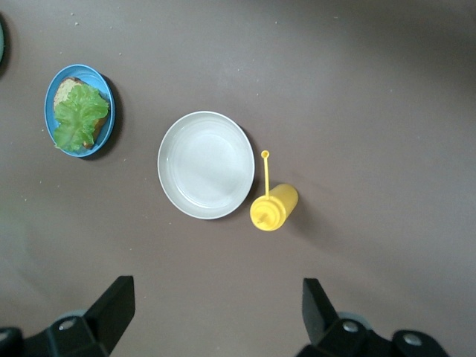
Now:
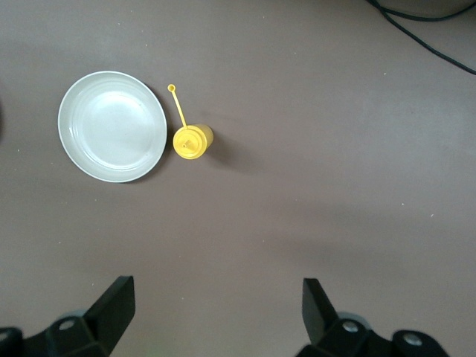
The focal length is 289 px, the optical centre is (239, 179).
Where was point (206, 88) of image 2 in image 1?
[304, 149]
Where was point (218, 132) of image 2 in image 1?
[303, 196]
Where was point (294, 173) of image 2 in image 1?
[377, 269]
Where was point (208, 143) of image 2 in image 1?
[289, 211]
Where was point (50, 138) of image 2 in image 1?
[151, 157]
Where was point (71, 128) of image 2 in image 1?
[168, 154]
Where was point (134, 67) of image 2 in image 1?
[240, 112]
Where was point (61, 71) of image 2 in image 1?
[176, 102]
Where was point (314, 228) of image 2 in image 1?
hidden
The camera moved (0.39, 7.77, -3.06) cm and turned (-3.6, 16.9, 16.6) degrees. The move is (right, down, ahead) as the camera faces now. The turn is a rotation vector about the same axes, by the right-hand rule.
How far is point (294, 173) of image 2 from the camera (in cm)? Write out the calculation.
In image 1: (377, 269)
Lens distortion: small
With the camera's turn undone = (377, 269) rotated by (3.6, -16.9, -16.6) degrees = (297, 215)
Shift in y = 215 - 173 = 42 px
Pixels from centre = 215 - 179 = 36 px
Depth = (focal length * move down - pixels from centre * move ahead) / shift = (289 * 7.77 - 36 * (-3.06)) / 42 = (2245.53 - (-110.16)) / 42 = 2355.69 / 42 = 56.1 cm
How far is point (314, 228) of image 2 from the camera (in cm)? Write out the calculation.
In image 1: hidden, so can't triangulate
Depth by eye: about 57.4 cm
